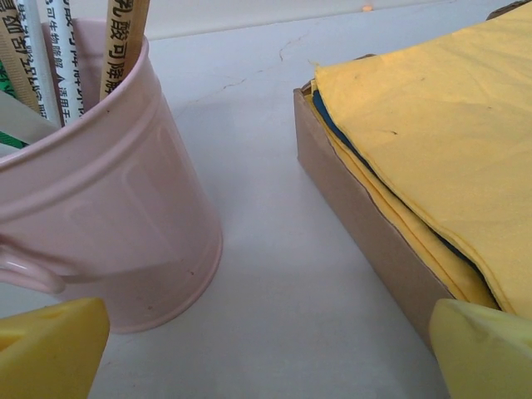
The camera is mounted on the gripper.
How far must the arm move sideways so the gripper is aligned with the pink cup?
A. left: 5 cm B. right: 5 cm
A.
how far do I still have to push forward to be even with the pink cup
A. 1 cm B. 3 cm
B.
